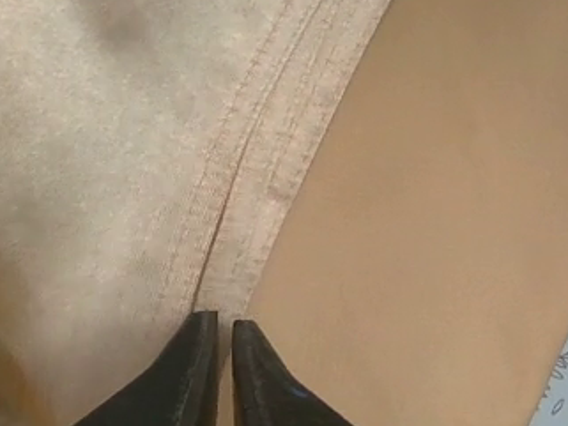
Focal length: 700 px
Operator: between pixel (x=379, y=75) and pixel (x=41, y=101) which is further from camera
Robot: pixel (x=379, y=75)
Operator: between pixel (x=491, y=366) and pixel (x=179, y=319) which is further from camera
Robot: pixel (x=491, y=366)
Operator: between pixel (x=174, y=117) and pixel (x=374, y=163) which is further from camera
Robot: pixel (x=374, y=163)
Operator: distance from pixel (x=179, y=319) to pixel (x=374, y=163) in centimetres?
Robot: 6cm
Operator: If you stretched a string from pixel (x=199, y=384) straight to pixel (x=41, y=101), how long would it be in centimetres?
Robot: 7cm
Operator: Kindly provide the distance between pixel (x=174, y=117) and pixel (x=491, y=366). Measure in centimetres.
Robot: 11cm
Operator: what depth is pixel (x=199, y=384) at
Measure in centimetres.
Robot: 10cm
